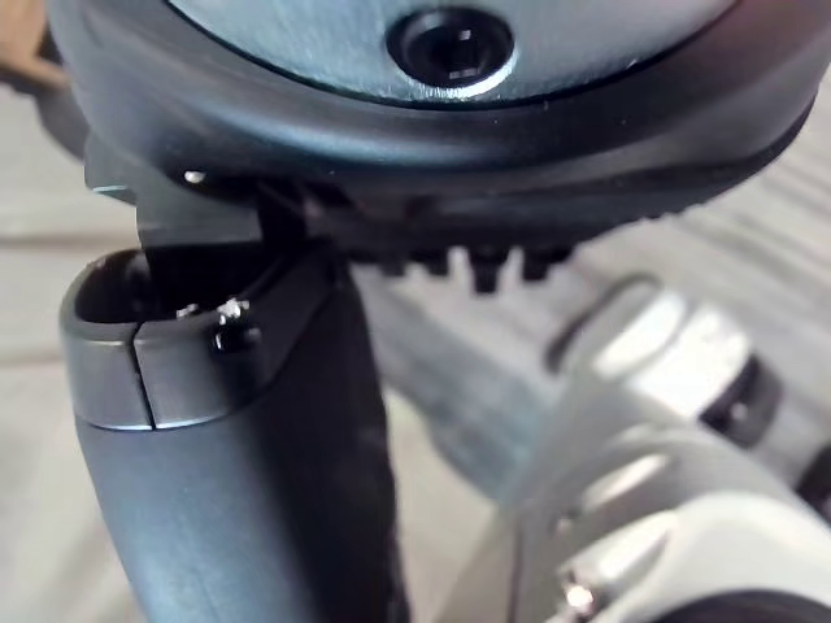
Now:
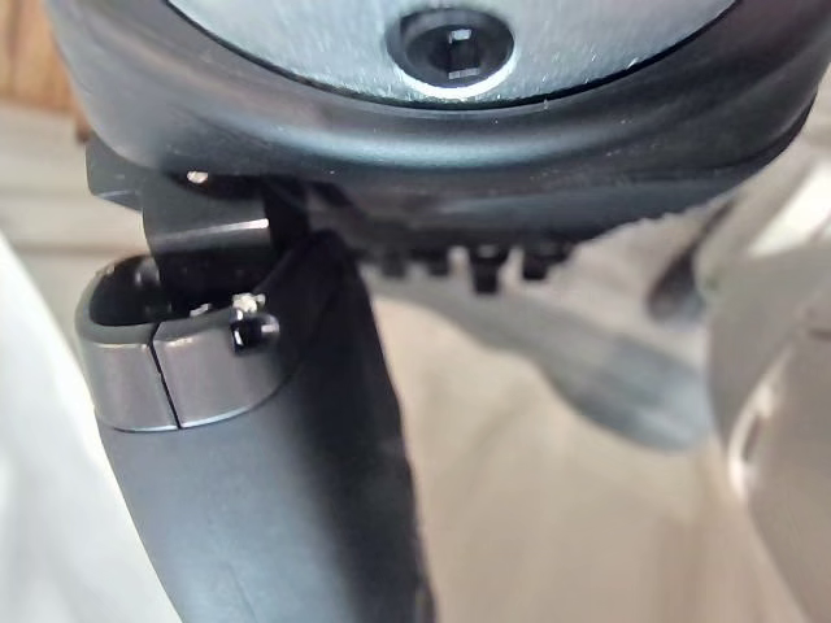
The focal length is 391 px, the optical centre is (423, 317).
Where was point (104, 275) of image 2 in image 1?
on the gripper
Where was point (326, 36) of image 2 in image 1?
moved
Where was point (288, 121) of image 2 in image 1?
moved
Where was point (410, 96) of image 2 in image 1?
moved
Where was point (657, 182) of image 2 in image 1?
on the gripper
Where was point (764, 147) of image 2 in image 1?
on the gripper
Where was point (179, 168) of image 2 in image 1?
on the gripper
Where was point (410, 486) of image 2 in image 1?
on the gripper
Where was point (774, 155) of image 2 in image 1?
on the gripper
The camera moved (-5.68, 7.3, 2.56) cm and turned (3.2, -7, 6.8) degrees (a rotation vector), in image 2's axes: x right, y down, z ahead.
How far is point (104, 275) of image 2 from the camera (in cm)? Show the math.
Same point in image 1: it moves with the camera, so can't triangulate
Depth ~ 5.5 cm
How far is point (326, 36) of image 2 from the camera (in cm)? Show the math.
Same point in image 1: it moved, so can't triangulate
Depth ~ 3.9 cm
